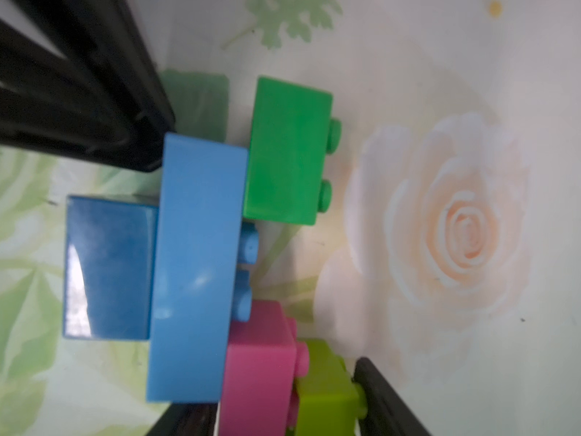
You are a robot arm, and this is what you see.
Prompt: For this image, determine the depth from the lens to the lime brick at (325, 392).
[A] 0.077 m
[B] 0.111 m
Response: [A]

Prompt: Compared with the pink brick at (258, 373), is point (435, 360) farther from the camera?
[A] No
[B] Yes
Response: [B]

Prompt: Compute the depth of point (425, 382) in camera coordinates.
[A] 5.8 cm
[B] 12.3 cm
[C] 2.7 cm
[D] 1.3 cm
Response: [B]

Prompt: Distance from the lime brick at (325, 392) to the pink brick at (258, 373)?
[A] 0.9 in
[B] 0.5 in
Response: [A]

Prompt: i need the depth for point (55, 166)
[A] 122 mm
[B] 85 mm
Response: [B]

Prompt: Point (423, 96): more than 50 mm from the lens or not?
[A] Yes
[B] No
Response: [A]

